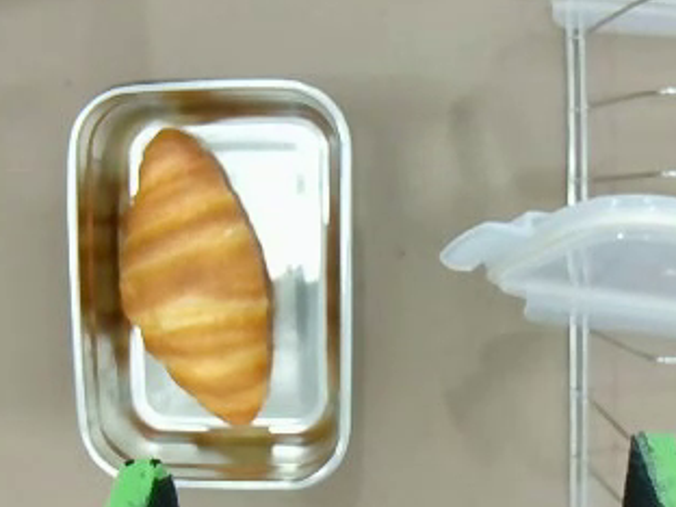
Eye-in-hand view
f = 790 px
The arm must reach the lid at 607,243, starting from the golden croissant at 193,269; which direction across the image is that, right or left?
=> right
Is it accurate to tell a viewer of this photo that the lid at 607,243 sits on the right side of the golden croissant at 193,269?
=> yes
